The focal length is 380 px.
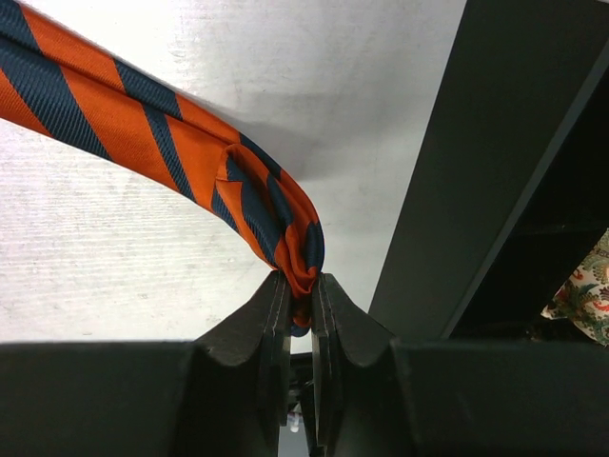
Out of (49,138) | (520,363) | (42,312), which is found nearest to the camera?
(520,363)

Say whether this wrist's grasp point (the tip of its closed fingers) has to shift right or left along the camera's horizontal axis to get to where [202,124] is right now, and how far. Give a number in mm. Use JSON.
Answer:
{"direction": "left", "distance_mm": 42}

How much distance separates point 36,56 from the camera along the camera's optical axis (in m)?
0.143

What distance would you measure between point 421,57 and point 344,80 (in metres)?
0.037

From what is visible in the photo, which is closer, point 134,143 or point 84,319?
point 134,143

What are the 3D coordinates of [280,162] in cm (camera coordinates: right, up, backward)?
(-1.2, 3.4, -19.6)

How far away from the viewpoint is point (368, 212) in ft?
0.755

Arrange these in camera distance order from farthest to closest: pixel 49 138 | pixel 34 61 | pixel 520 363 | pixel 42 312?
pixel 42 312 > pixel 49 138 > pixel 34 61 > pixel 520 363

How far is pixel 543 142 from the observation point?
4.84 inches

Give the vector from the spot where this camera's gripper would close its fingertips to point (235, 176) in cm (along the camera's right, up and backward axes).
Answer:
(-2.6, 4.0, -1.0)

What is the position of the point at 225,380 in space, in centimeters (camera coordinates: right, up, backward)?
(-0.9, -1.7, -4.1)

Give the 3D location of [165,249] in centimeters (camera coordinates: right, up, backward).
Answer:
(-8.2, -1.3, -22.2)

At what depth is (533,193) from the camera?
0.441ft

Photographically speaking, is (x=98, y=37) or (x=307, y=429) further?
(x=307, y=429)

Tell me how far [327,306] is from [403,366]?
70 mm

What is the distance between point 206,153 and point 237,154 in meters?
0.016

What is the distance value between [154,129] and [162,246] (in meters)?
0.079

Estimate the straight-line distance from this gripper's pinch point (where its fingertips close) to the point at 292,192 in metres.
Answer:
0.037

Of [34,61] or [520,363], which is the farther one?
[34,61]

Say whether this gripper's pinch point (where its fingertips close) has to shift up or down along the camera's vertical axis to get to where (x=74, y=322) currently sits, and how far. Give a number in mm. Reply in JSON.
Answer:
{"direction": "down", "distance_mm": 45}

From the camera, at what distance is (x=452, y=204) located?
179 millimetres

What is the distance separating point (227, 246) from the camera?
22.9 centimetres

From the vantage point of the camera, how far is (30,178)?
0.178 meters

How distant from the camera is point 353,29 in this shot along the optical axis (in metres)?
0.159

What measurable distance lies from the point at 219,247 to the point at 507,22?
0.179m

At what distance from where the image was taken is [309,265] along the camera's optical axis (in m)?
0.135

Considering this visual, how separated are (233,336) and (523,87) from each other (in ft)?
0.421
